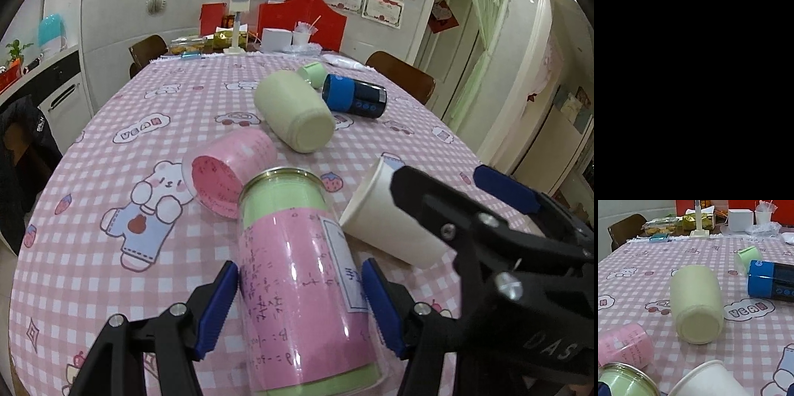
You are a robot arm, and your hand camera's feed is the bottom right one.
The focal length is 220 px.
The cream cup at <696, 305> measures 0.070 meters across.
Of the cream cup at <696, 305> and the pink cup at <624, 343>, the more distant from the viewpoint is the cream cup.
The Euclidean distance from the pink cup at <624, 343> to the cream cup at <696, 305> measures 0.097 meters.
The blue can at <778, 282> sits 0.349 meters from the camera.
